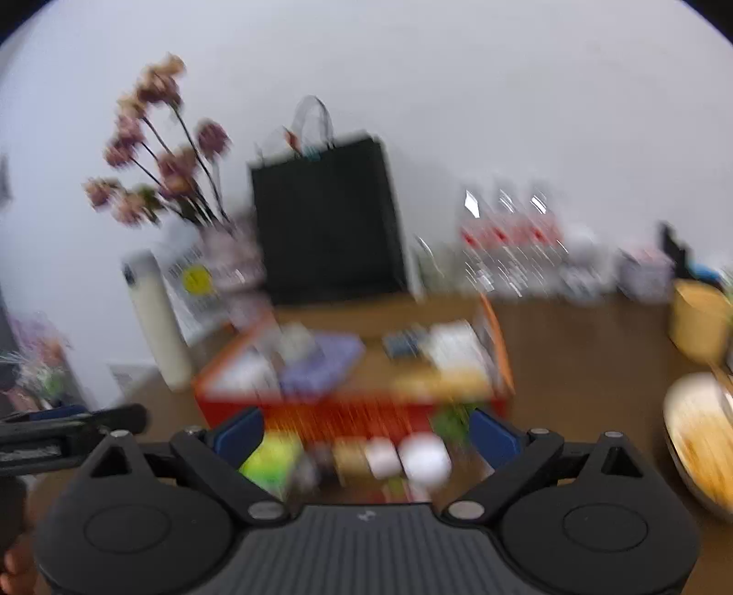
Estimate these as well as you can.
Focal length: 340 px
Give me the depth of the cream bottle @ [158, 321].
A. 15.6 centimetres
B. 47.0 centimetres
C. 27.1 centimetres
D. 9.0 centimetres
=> B. 47.0 centimetres
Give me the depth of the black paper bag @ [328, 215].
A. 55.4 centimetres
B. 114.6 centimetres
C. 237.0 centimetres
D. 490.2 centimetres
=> A. 55.4 centimetres
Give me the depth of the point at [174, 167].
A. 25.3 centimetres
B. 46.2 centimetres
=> B. 46.2 centimetres
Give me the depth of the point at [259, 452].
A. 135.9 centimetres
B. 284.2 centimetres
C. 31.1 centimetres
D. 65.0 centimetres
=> C. 31.1 centimetres
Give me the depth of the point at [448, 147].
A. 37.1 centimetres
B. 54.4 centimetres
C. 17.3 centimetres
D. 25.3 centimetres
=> B. 54.4 centimetres
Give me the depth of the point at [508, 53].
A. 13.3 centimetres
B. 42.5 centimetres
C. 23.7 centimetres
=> B. 42.5 centimetres
